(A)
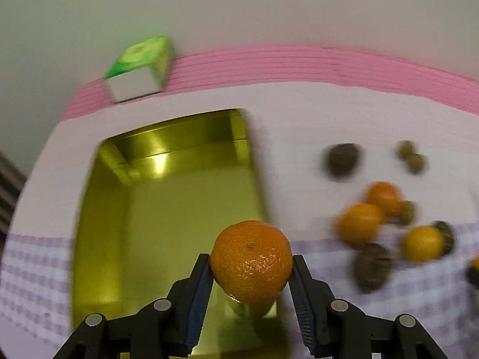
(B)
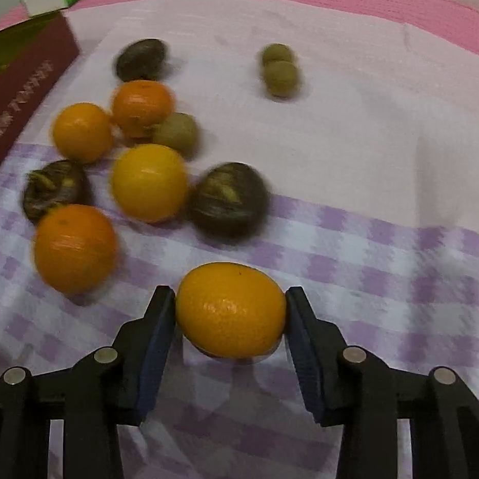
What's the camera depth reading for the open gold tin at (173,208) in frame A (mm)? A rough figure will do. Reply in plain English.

Relative to the camera, the open gold tin at (173,208) in frame A sits at a depth of 232 mm.

